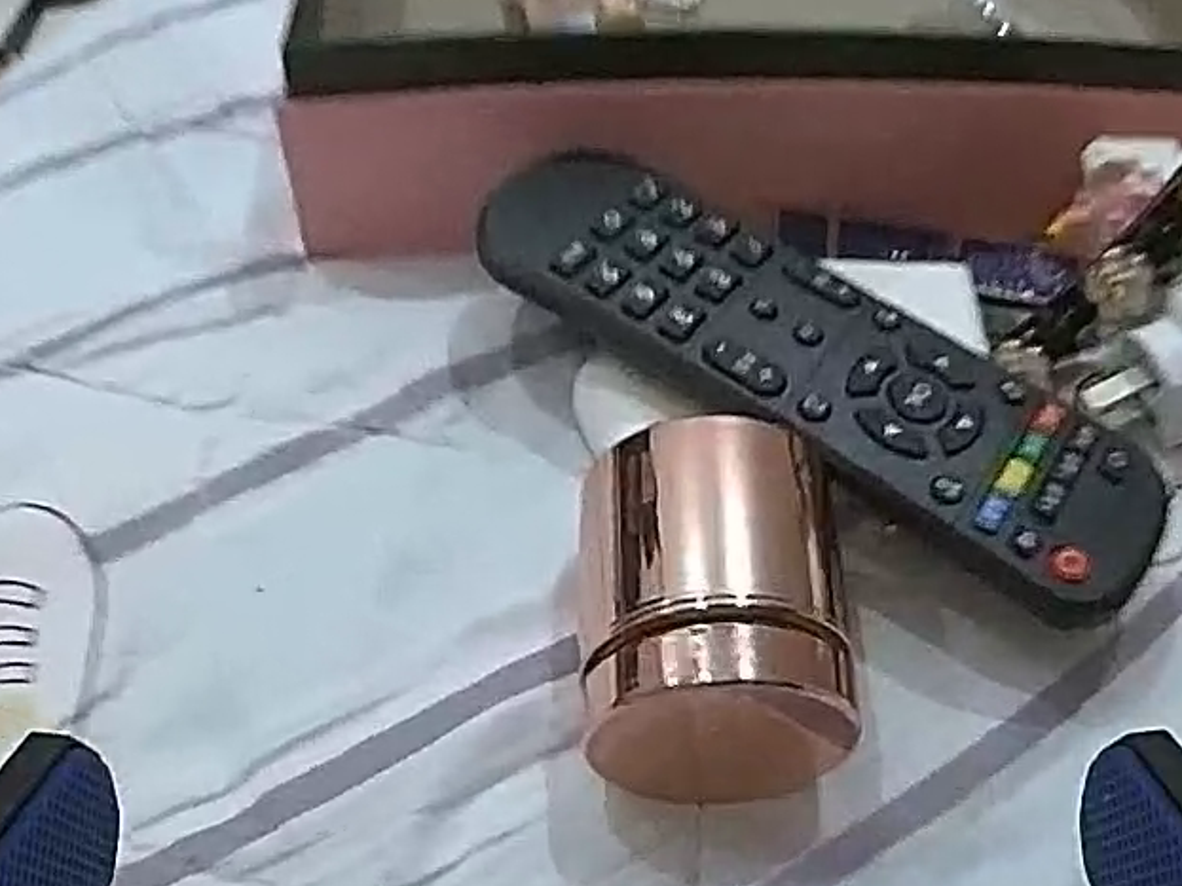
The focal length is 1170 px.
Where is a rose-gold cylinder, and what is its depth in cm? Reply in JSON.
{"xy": [706, 575], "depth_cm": 17.9}
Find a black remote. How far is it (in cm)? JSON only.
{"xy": [1000, 471], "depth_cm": 20.4}
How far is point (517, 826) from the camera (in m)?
0.187
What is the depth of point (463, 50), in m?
0.242
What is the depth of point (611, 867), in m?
0.182
